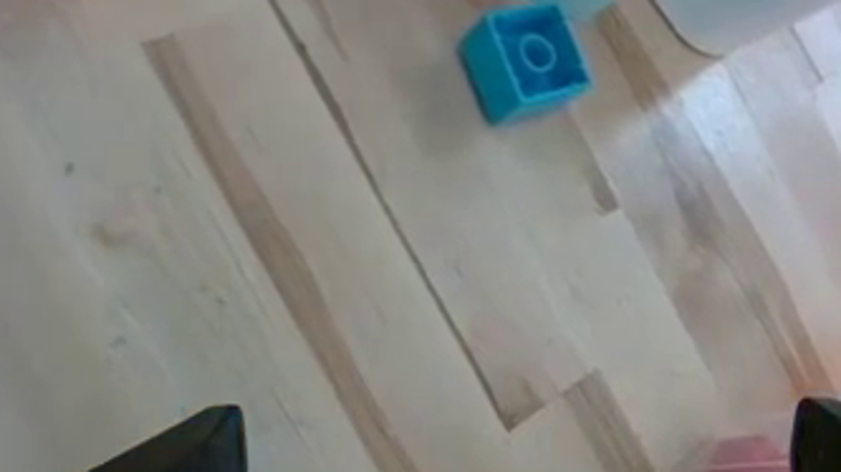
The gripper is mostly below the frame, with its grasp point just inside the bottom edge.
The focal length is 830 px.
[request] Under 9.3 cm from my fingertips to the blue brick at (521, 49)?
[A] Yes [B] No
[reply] [B] No
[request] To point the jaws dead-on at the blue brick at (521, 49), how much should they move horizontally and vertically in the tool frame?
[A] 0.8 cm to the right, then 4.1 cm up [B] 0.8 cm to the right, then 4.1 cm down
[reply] [A] 0.8 cm to the right, then 4.1 cm up
